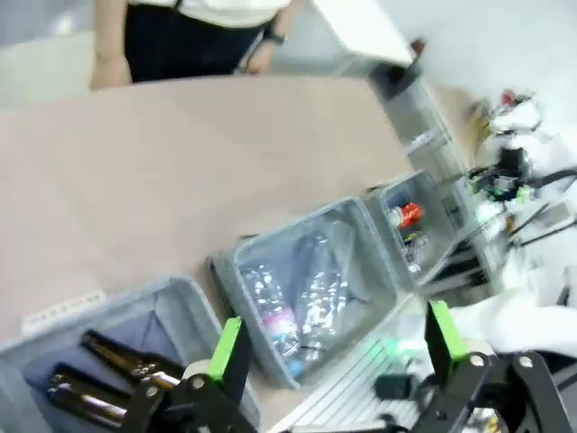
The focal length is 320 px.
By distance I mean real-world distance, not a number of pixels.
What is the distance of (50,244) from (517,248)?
237.0 cm

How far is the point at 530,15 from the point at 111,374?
3.61m

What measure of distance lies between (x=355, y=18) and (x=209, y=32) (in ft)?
2.77

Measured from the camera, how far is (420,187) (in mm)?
816

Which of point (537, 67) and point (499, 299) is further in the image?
point (537, 67)

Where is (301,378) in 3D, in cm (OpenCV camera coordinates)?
(0.9, 21.4, 44.8)

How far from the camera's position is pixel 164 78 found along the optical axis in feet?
1.88

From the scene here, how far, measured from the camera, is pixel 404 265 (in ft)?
2.10

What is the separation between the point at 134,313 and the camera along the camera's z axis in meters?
0.36

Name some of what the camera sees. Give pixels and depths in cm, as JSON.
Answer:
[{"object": "red can", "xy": [407, 213], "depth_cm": 76.2}]

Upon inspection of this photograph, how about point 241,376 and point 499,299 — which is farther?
point 499,299

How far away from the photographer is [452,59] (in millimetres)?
2647

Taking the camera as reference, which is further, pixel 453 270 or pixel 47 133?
pixel 453 270

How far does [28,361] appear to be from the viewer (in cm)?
25.8

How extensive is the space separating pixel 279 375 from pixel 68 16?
2052 mm

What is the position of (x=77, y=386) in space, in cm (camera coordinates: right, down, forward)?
(-23.2, 16.3, 26.6)

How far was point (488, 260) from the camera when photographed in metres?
1.64

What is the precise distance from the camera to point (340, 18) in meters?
1.00
